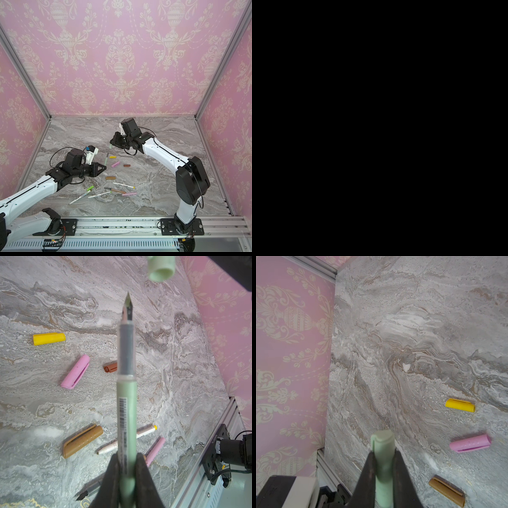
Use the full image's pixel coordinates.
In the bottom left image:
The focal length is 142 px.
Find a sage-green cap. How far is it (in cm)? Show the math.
Position in the image: (161, 269)
Endpoints: (148, 269), (175, 269)
Size in pixels = 175 − 148 = 27 px
Real size ≈ 1.2 cm
Depth = focal length × real size ÷ size in pixels = 142 × 1.2 ÷ 27 = 6.3 cm
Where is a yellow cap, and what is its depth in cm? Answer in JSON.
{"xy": [49, 338], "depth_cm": 19.3}
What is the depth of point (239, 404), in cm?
64.1
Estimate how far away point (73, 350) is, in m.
0.221
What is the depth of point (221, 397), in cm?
55.2
